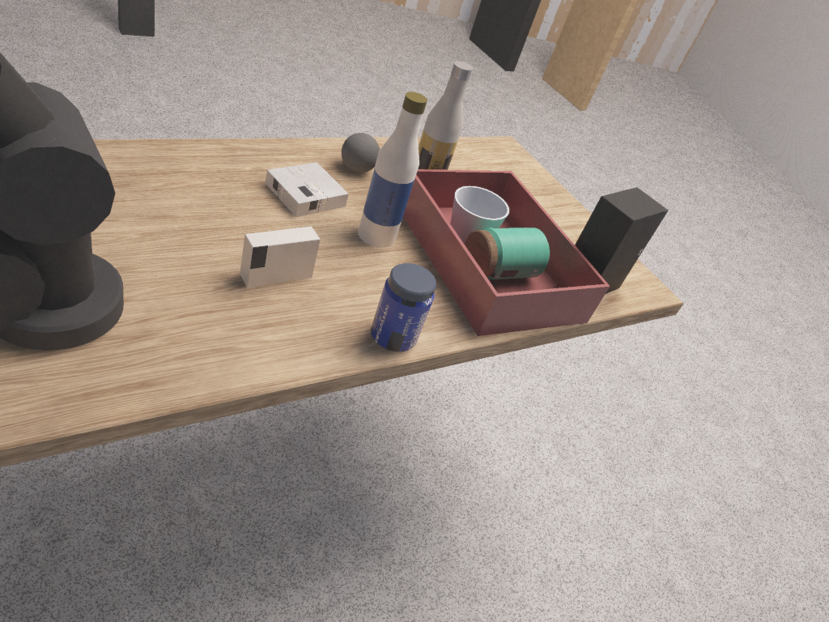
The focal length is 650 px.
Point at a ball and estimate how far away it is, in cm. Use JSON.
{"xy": [360, 152], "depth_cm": 108.4}
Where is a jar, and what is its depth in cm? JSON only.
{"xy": [403, 307], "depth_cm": 77.7}
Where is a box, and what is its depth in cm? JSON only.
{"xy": [619, 233], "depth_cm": 94.9}
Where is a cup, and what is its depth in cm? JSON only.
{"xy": [479, 206], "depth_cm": 106.1}
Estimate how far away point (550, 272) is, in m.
1.051
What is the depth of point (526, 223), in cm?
109.4
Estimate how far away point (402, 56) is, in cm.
350.5
